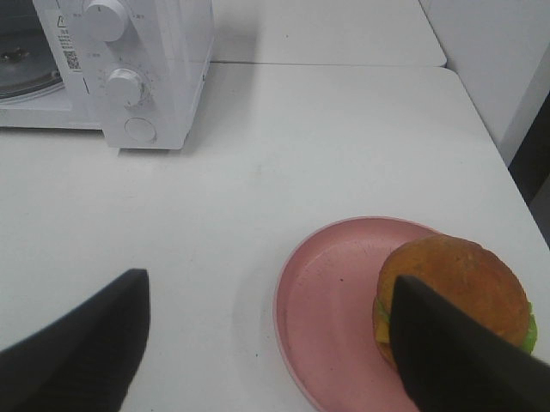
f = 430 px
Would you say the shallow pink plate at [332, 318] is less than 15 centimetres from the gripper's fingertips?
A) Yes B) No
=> B
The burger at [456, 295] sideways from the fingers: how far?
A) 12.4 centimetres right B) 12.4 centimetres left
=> A
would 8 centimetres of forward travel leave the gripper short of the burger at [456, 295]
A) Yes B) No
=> A
